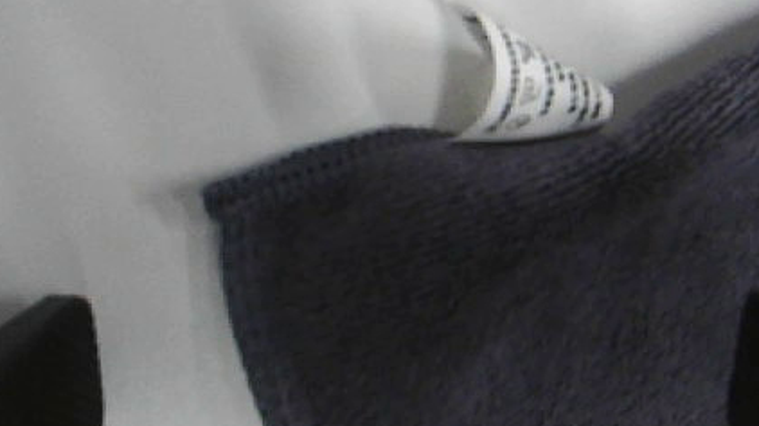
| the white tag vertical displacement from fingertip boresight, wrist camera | up 0.029 m |
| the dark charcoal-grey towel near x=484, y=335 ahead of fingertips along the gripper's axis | 0.022 m |
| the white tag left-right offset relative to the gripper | right 0.019 m |
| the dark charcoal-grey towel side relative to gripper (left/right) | right |
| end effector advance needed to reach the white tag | 0.025 m |
